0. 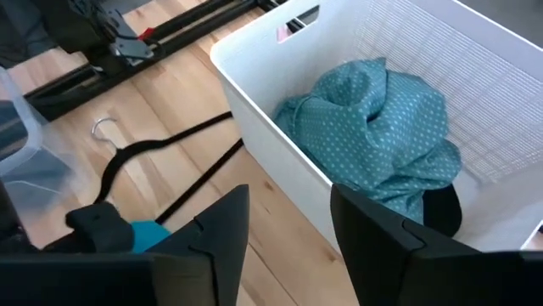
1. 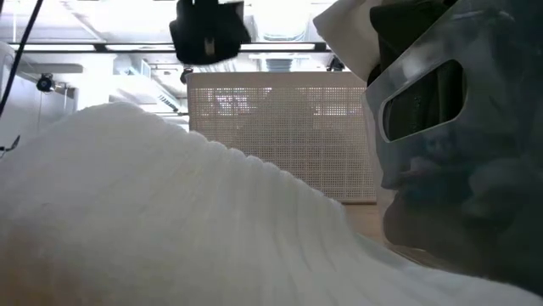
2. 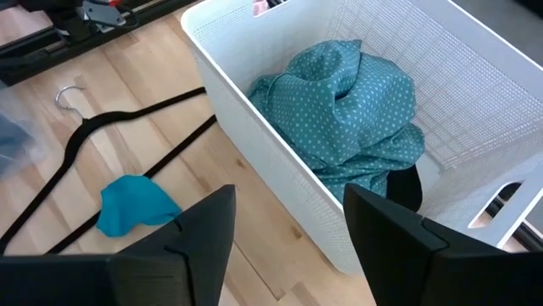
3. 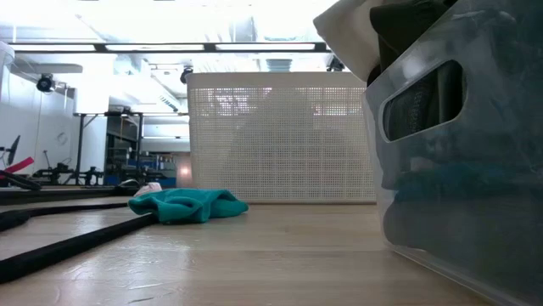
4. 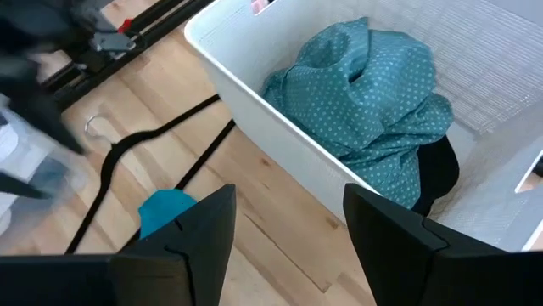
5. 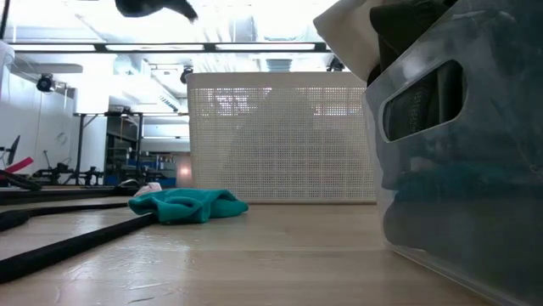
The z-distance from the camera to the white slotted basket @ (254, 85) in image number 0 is 40.5 cm.
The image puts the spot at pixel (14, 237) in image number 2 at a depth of 38.9 cm.
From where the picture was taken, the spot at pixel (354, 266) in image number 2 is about 30.5 cm away.
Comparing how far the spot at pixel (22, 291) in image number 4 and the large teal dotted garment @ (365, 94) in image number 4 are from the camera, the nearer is the spot at pixel (22, 291) in image number 4.
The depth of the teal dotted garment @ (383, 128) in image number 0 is 28.2 cm.
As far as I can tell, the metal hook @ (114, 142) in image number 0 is 50.4 cm from the camera.
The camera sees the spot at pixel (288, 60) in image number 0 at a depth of 41.8 cm.
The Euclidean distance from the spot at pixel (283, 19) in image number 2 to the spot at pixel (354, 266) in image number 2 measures 35.0 cm.
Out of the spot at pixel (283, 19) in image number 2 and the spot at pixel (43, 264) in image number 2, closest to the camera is the spot at pixel (43, 264) in image number 2.
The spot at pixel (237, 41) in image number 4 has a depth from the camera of 37.6 cm.
